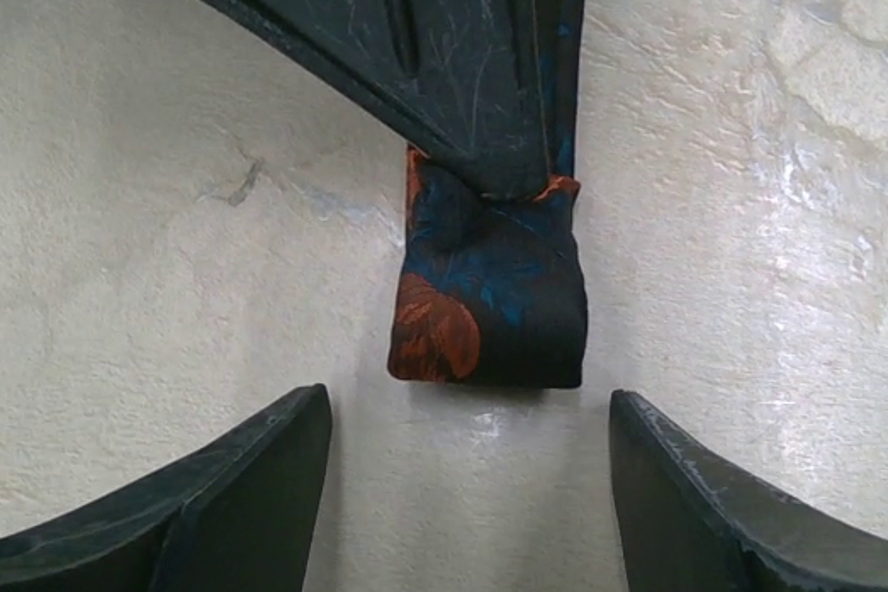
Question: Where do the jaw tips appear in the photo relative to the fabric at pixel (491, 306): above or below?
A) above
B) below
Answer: B) below

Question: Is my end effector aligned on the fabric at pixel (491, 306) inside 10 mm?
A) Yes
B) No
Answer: B) No

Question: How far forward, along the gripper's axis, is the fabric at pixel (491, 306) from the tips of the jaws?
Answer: 0.7 cm

